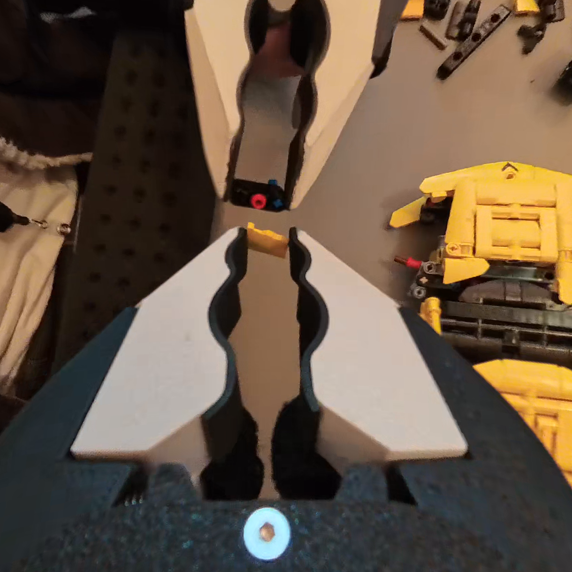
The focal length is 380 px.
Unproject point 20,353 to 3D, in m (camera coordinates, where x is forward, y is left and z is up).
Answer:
(0.305, 0.218, -0.054)

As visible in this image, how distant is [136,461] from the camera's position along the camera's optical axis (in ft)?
0.206

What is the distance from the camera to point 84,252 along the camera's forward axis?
271 mm

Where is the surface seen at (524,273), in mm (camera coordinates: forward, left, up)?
(218, -134, 8)

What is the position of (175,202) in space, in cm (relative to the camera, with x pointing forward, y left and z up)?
(26.2, 7.9, 5.9)

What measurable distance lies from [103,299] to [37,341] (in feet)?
0.331

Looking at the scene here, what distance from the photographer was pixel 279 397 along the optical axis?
0.268 metres

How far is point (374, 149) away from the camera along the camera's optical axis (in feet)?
0.859

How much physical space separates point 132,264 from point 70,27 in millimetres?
199

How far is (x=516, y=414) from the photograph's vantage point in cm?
7.2

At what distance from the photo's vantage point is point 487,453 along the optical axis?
65 millimetres

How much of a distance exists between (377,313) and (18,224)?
31.5 cm

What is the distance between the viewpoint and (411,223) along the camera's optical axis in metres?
0.250

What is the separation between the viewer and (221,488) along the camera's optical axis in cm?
27.2

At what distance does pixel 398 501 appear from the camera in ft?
0.211
